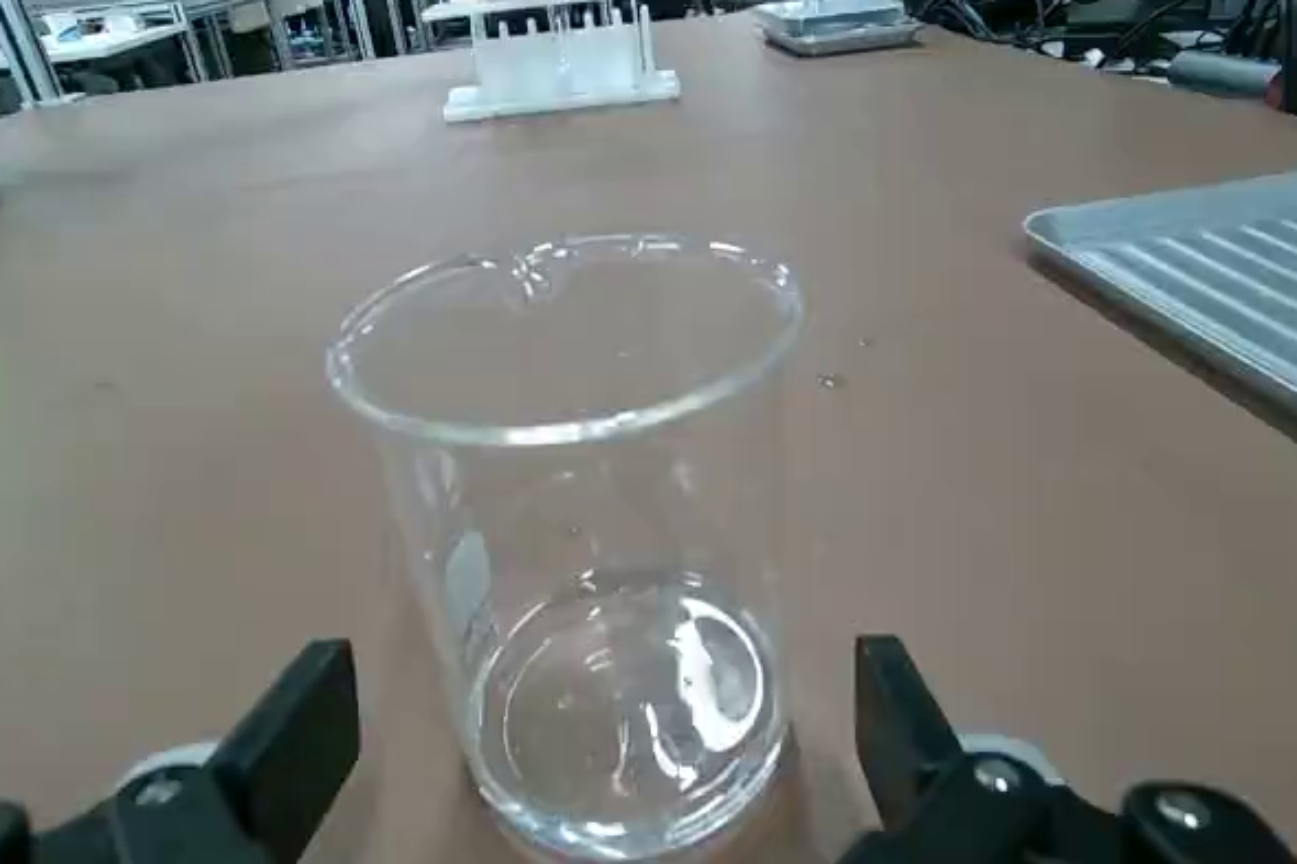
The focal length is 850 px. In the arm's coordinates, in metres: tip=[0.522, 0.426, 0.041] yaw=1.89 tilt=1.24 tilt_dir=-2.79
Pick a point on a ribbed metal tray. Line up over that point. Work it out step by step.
Ribbed metal tray: at (1245, 267)
Spot straight below the gripper: (630, 749)
Gap right in the picture ≈ 0.249 m
Gap up in the picture ≈ 0.211 m
Picture right, in the arm's axes = (cos(yaw), sin(yaw)) = (cos(1.89), sin(1.89)) = (-0.314, 0.949)
Picture up, in the arm's axes = (-sin(yaw), cos(yaw)) = (-0.949, -0.314)
Move = gap right · picture right + gap up · picture up = 0.249 · (-0.314, 0.949) + 0.211 · (-0.949, -0.314) = (-0.278, 0.170) m
Target = tip + move = (0.522, 0.426) + (-0.278, 0.170) = (0.244, 0.596) m
Distance to move = √((-0.278)² + 0.170²) = 0.326 m
Lined up to begin with (within 0.02 m)? 0.326 ≥ 0.02, so no
